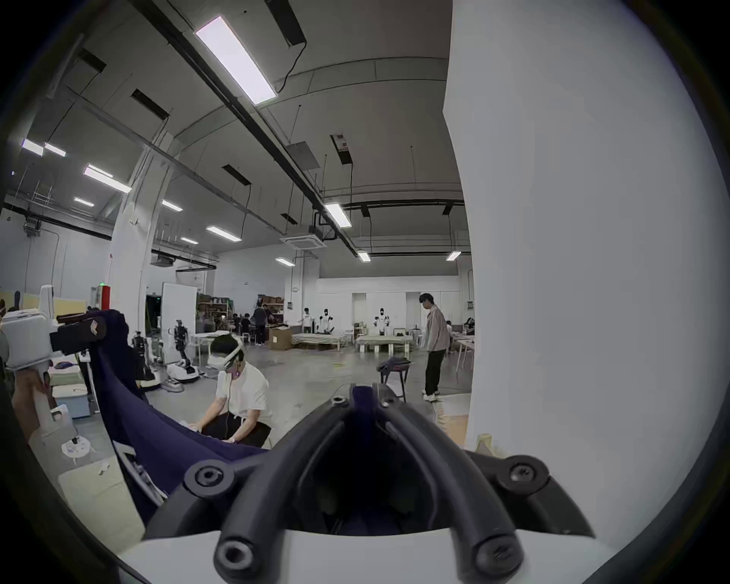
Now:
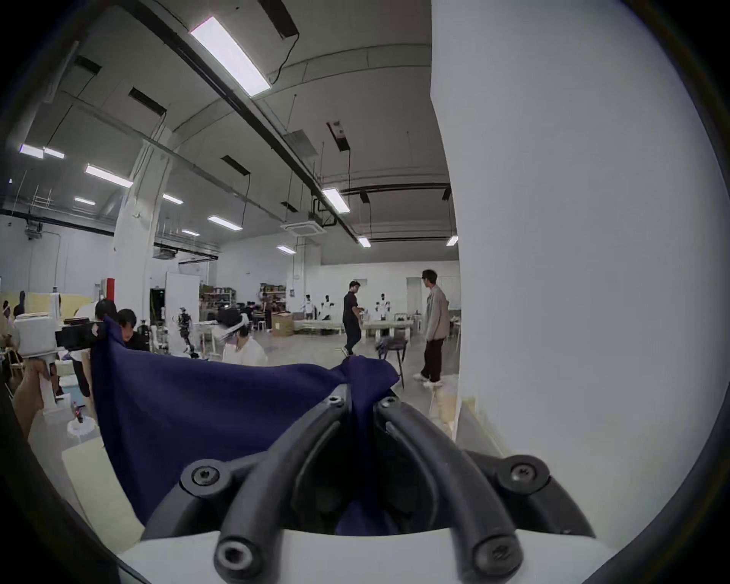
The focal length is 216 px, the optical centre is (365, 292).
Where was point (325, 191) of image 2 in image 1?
[327, 204]
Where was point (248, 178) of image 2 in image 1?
[249, 188]
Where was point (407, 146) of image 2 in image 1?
[410, 161]
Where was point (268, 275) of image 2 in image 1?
[266, 286]
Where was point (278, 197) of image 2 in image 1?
[278, 208]
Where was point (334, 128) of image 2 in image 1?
[338, 141]
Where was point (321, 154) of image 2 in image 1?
[323, 167]
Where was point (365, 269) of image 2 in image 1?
[364, 283]
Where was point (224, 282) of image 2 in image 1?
[221, 292]
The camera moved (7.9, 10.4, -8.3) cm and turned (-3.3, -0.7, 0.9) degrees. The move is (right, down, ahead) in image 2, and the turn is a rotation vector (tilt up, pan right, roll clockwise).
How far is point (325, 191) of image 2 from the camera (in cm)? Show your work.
Match in image 1: (327, 204)
Lens distortion: too large to triangulate
Estimated depth ≈ 390.7 cm
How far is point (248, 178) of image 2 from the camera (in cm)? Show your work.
Match in image 1: (249, 188)
Lens distortion: too large to triangulate
Estimated depth ≈ 581.1 cm
